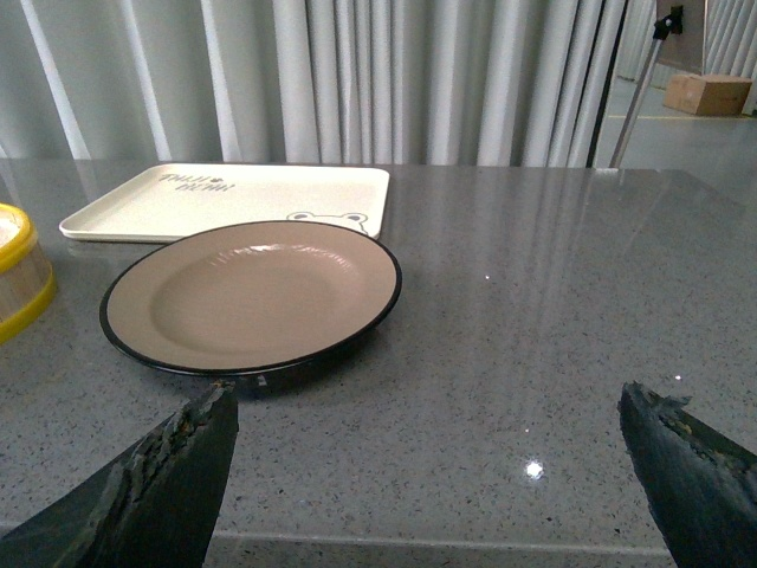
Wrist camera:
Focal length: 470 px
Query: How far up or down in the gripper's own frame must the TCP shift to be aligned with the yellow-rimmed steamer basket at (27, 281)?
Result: down 12.2cm
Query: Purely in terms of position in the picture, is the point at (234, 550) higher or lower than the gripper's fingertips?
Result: lower
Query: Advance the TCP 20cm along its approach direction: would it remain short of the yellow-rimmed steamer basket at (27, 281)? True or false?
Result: true
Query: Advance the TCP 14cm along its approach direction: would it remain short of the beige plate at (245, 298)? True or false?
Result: true
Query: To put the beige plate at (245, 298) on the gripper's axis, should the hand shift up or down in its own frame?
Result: down
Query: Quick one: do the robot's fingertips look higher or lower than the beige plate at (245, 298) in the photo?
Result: lower
